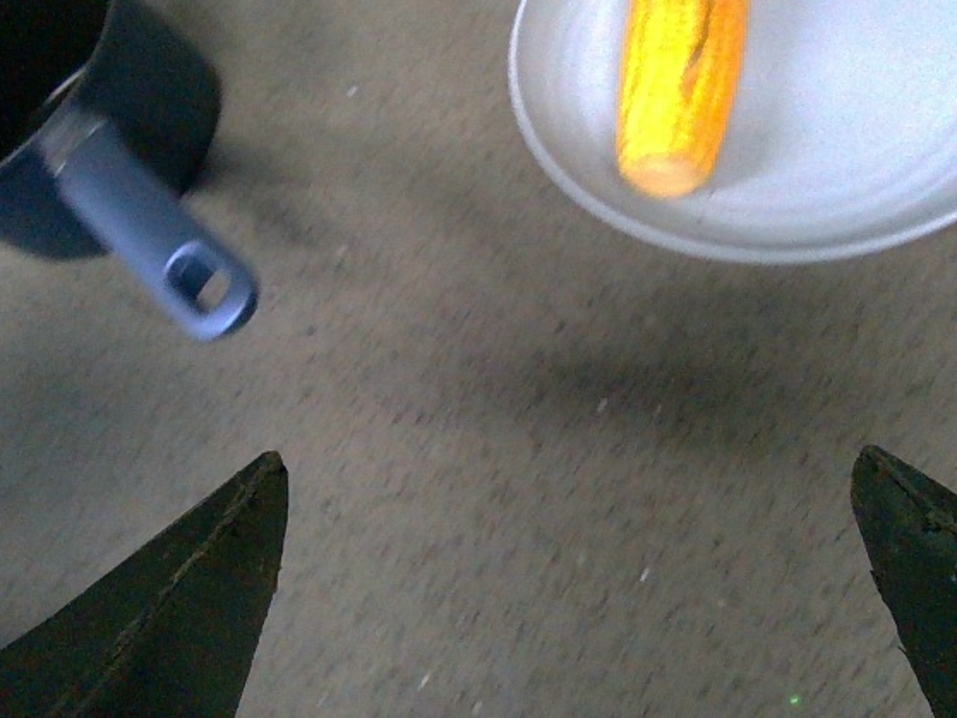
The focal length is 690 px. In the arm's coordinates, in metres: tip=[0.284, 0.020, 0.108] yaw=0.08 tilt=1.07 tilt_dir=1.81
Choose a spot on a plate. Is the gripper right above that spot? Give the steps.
Plate: at (897, 100)
Going straight down, the gripper lands at: (657, 603)
Error right in the picture ≈ 0.113 m
Error up in the picture ≈ 0.181 m
Picture right, in the arm's axes = (cos(yaw), sin(yaw)) = (cos(0.08), sin(0.08)) = (0.997, 0.080)
Picture up, in the arm's axes = (-sin(yaw), cos(yaw)) = (-0.080, 0.997)
Move = error right × picture right + error up × picture up = 0.113 × (0.997, 0.080) + 0.181 × (-0.080, 0.997) = (0.098, 0.189) m
Target = tip + move = (0.284, 0.020) + (0.098, 0.189) = (0.382, 0.209) m
Length of the move = √(0.098² + 0.189²) = 0.213 m
Lined up (within 0.02 m)? 0.213 ≥ 0.02, so no
